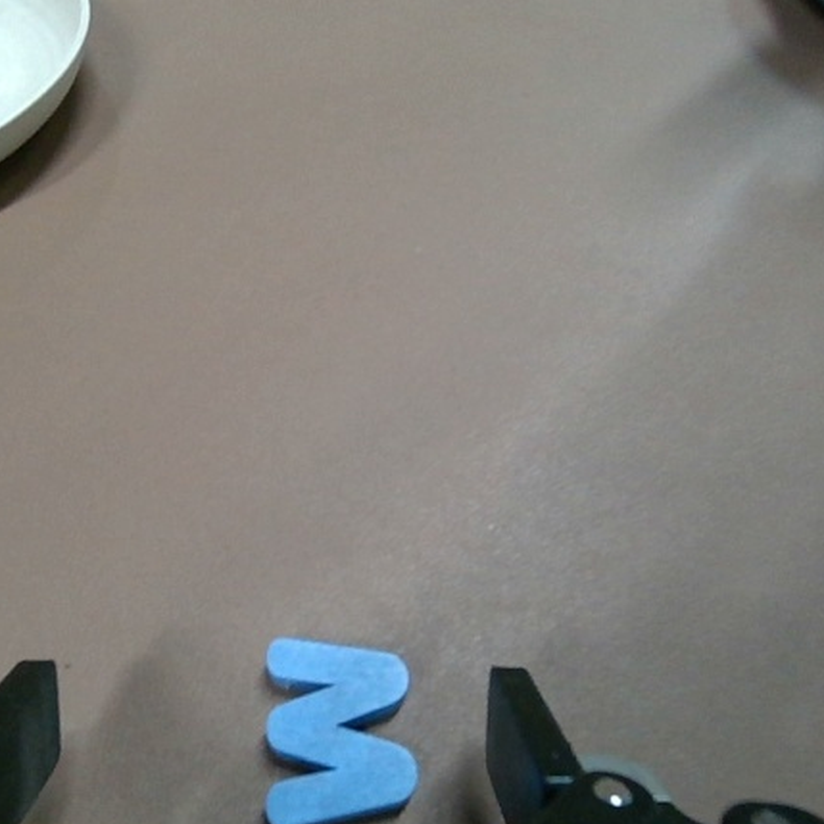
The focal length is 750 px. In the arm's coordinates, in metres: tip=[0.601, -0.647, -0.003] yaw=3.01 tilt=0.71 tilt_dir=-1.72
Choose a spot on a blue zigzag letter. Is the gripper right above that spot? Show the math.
Blue zigzag letter: at (363, 778)
Spot straight below the gripper: (274, 704)
Error right in the picture ≈ 0.018 m
Error up in the picture ≈ -0.017 m
Picture right, in the arm's axes = (cos(yaw), sin(yaw)) = (cos(3.01), sin(3.01)) = (-0.991, 0.131)
Picture up, in the arm's axes = (-sin(yaw), cos(yaw)) = (-0.131, -0.991)
Move = error right × picture right + error up × picture up = 0.018 × (-0.991, 0.131) + (-0.017) × (-0.131, -0.991) = (-0.016, 0.019) m
New position = tip + move = (0.601, -0.647) + (-0.016, 0.019) = (0.585, -0.628) m
Distance to move = √((-0.016)² + 0.019²) = 0.025 m
Lined up (within 0.02 m)? 0.025 ≥ 0.02, so no
